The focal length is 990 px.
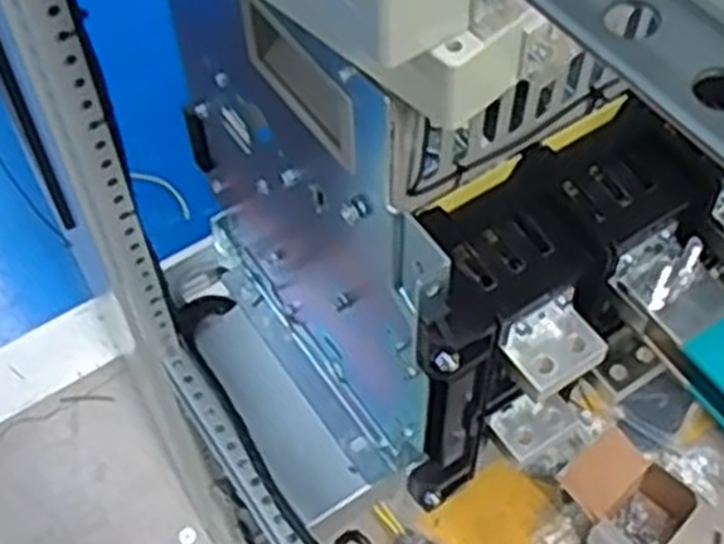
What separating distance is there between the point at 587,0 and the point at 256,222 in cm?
82.2

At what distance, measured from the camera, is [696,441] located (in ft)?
4.865

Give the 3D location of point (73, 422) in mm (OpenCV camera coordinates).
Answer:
(-434, 226, 1511)

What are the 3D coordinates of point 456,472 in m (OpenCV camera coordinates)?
(0.073, 0.154, 0.769)

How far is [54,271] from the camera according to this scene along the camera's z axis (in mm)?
1662

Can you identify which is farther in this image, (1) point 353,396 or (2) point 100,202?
(1) point 353,396

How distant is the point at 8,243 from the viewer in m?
1.702

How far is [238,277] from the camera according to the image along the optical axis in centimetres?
95.2

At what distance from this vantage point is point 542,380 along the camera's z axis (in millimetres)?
658

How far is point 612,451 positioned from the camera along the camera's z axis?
4.520 ft

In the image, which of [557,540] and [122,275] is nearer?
[122,275]

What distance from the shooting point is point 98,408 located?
151.9 centimetres

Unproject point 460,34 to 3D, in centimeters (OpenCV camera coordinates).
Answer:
(4.5, -11.0, 45.5)

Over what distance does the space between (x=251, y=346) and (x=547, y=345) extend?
0.332 meters

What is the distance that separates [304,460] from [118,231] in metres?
0.253

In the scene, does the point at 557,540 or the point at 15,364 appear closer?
the point at 557,540

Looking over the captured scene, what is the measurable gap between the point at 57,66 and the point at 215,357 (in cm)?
36.1

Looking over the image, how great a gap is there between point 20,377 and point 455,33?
127.2 centimetres

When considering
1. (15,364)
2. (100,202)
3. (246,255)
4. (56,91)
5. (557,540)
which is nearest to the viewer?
(56,91)

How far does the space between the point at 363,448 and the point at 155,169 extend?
1056 mm

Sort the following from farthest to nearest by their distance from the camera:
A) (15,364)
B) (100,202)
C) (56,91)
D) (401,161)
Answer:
(15,364), (100,202), (56,91), (401,161)

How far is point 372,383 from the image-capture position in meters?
0.842

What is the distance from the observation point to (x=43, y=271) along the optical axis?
1.659 metres
